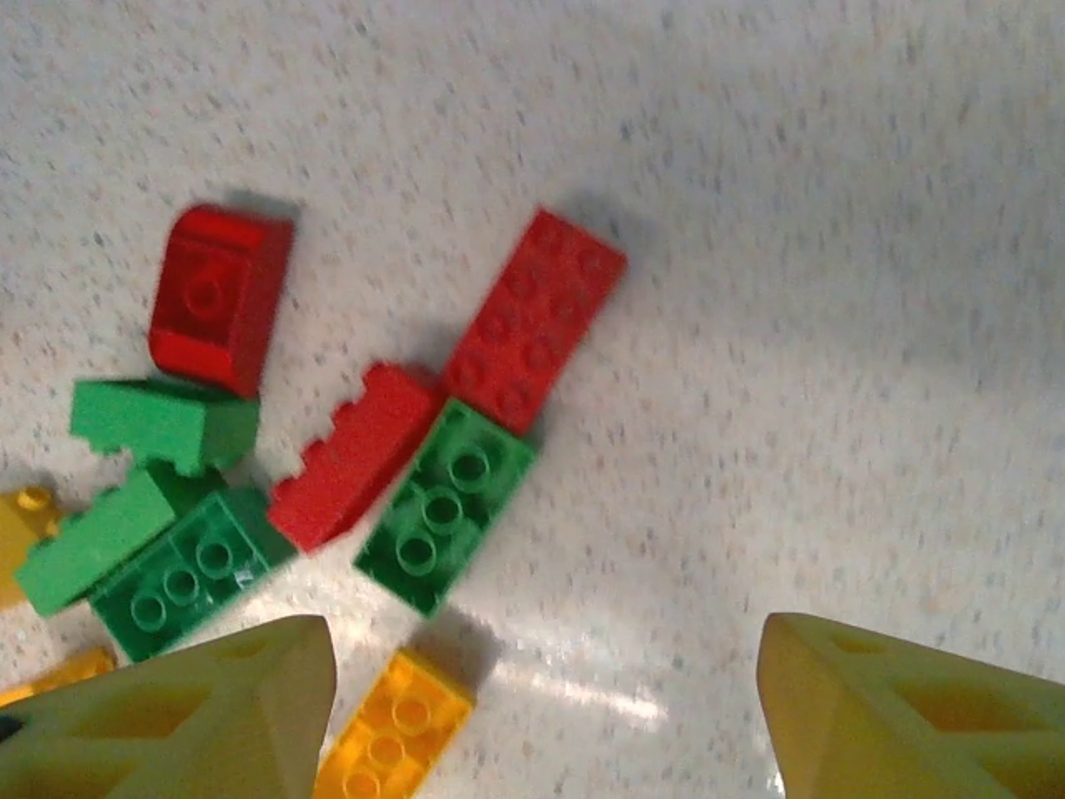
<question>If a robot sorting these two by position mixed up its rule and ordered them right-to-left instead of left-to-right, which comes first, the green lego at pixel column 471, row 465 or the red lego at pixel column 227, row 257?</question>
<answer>the green lego</answer>
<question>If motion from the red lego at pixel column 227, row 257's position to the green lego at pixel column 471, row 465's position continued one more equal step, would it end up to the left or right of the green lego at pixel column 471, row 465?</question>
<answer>right</answer>
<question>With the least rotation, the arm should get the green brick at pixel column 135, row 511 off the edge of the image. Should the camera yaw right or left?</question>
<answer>right</answer>
